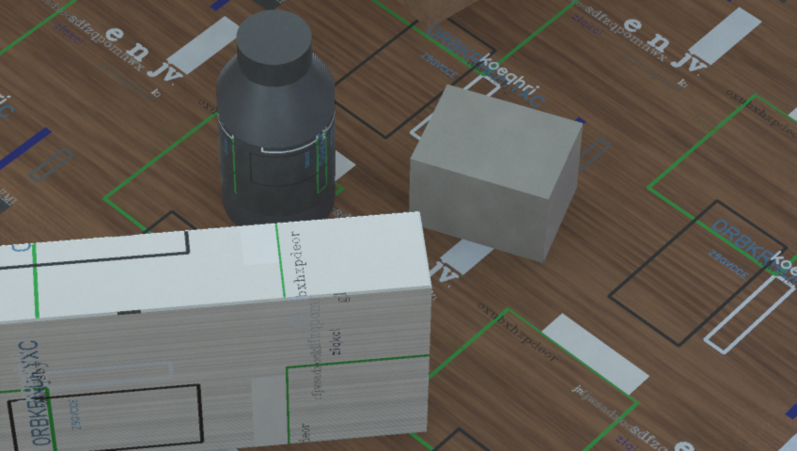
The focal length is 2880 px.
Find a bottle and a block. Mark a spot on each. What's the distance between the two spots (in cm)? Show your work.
Bottle: pixel (276, 124), depth ≈ 115.1 cm
Block: pixel (494, 173), depth ≈ 117.4 cm
Gap in the image plane ≈ 9.0 cm
Depth gap = 117.4 - 115.1 = 2.3 cm
Straight-line distance = sqrt(gap in the image plane^2 + depth gap^2) = sqrt(9.0^2 + 2.3^2) = 9.3 cm
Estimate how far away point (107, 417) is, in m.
1.109
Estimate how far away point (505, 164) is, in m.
1.177
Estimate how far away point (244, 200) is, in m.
1.190
